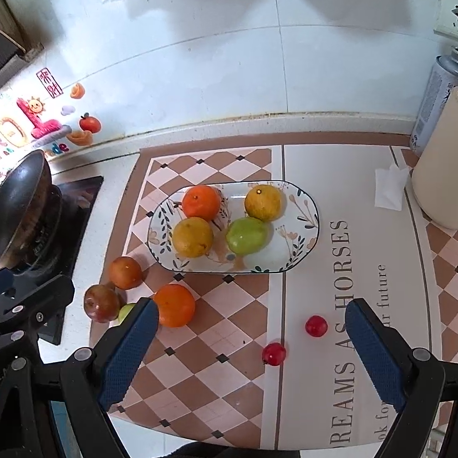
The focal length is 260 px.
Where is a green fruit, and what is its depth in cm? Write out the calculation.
Position in the image: (247, 235)
Edges: (226, 240), (268, 230)
Size in the image = √((268 - 226)² + (240 - 230)²) = 43 px
Real size ≈ 6.2 cm
Depth = focal length · real size / size in the image = 260 · 6.2 / 43 = 37.5 cm
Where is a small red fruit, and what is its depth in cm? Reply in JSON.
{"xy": [316, 326], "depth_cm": 31.9}
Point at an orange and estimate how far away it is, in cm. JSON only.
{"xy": [175, 301], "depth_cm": 33.9}
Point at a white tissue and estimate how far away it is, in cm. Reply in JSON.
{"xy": [390, 181], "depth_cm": 39.6}
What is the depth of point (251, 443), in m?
0.27
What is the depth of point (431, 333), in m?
0.30
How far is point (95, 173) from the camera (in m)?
0.57
